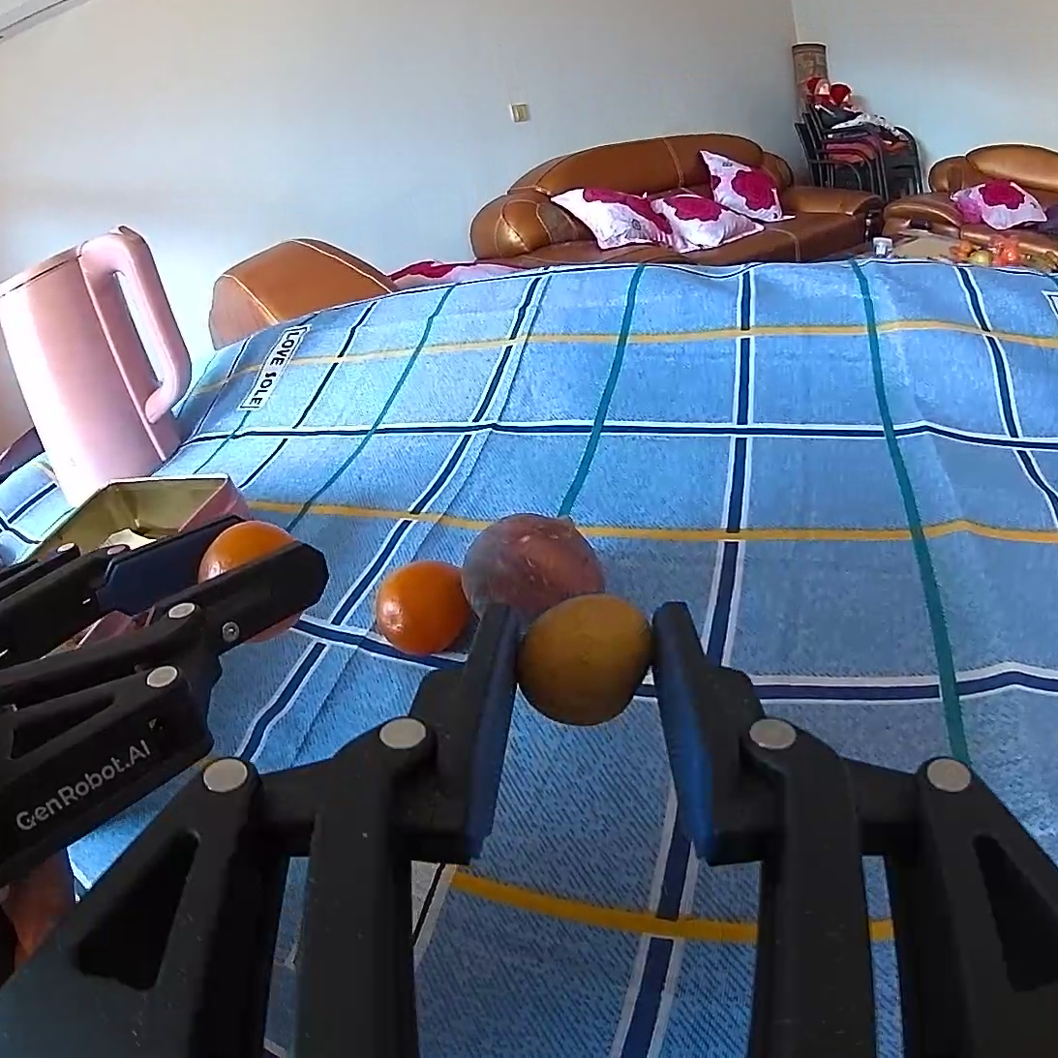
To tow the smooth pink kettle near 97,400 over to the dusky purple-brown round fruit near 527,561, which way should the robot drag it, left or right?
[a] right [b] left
a
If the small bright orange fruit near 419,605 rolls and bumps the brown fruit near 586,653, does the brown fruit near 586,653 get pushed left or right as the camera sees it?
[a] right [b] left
a
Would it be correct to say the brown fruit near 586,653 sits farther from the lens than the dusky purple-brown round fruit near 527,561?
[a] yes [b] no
b
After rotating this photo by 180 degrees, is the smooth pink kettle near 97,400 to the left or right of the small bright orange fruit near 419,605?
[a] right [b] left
a
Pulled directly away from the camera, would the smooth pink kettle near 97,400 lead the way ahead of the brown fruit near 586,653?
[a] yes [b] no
a
